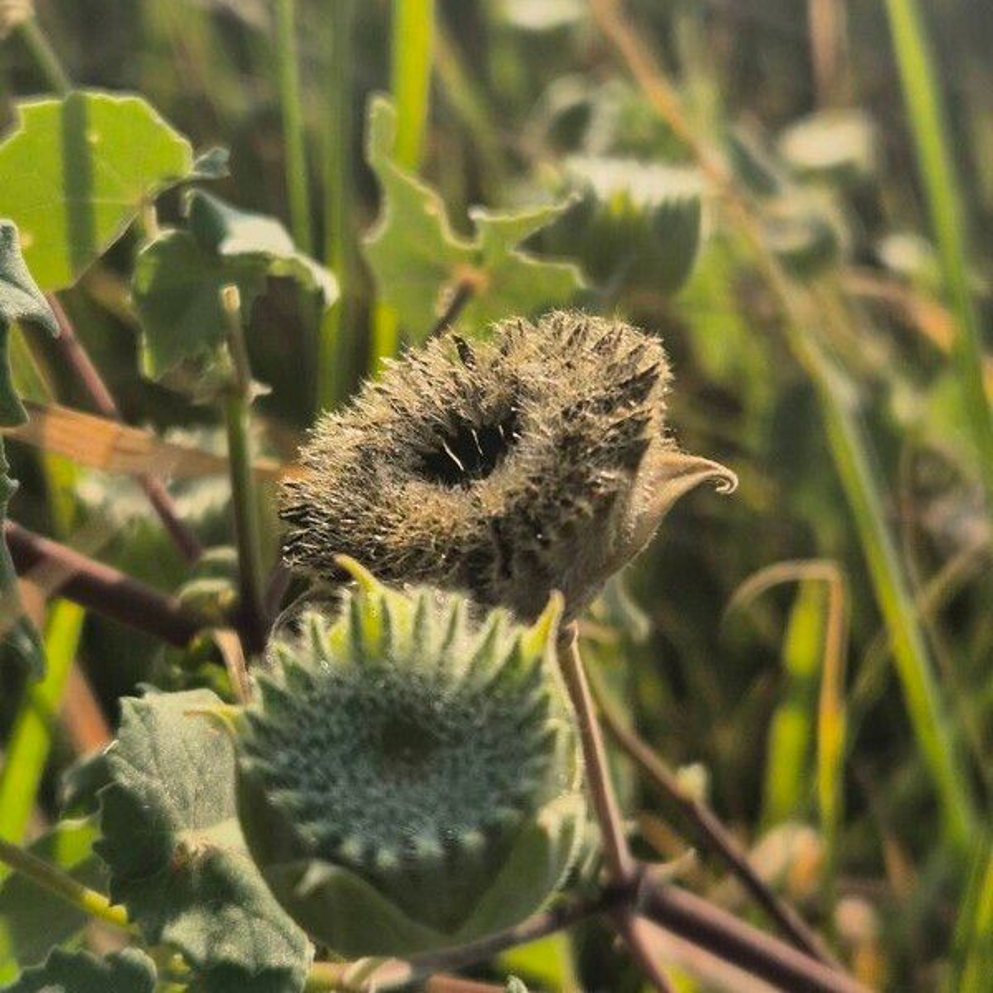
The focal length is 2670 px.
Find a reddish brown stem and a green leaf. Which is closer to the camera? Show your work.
Reddish brown stem: at (604, 801), depth ≈ 14.6 cm
Green leaf: at (449, 257), depth ≈ 16.7 cm
Depths: 14.6 < 16.7
Closer to the camera: reddish brown stem
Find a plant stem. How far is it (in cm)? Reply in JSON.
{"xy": [242, 479], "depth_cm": 15.0}
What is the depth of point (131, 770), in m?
0.13
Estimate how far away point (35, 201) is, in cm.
15.1
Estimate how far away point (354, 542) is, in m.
0.12
